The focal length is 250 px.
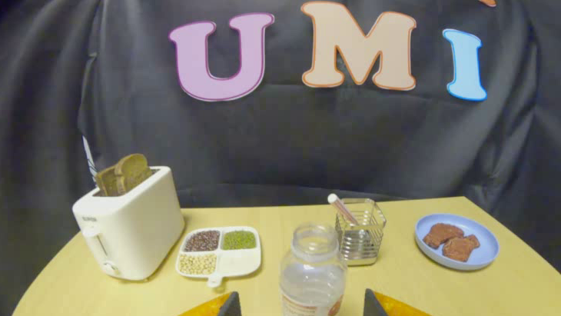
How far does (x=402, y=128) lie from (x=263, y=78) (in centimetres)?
44.7

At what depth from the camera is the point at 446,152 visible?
0.722 metres

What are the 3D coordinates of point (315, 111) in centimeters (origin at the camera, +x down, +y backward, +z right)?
(-15.3, -70.6, 9.6)

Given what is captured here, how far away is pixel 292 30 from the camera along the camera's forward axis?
25.11 inches

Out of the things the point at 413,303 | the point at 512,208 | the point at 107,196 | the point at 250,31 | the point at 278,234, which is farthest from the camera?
the point at 512,208

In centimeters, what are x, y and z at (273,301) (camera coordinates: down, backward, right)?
(23.8, -31.2, -1.5)

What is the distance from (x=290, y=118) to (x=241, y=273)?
19.65 inches

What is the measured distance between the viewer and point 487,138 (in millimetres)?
699

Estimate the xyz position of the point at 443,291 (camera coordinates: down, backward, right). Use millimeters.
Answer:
(242, -295, 267)

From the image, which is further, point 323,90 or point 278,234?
point 323,90

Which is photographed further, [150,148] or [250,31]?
[150,148]

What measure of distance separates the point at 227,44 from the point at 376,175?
643mm

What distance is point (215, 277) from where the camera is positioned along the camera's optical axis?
333 millimetres

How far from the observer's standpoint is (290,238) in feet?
1.576

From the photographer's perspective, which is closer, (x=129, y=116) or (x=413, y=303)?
(x=413, y=303)

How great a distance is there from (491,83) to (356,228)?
33.44 inches

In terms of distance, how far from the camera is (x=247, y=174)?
2.476 feet

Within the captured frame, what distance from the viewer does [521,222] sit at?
2.313 feet

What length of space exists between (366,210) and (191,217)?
1.298 ft

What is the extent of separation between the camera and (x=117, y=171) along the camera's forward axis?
0.358 m

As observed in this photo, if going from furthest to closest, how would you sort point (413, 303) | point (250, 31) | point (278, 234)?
point (250, 31), point (278, 234), point (413, 303)

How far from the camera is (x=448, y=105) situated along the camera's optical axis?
2.263ft

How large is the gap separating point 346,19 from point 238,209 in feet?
2.241
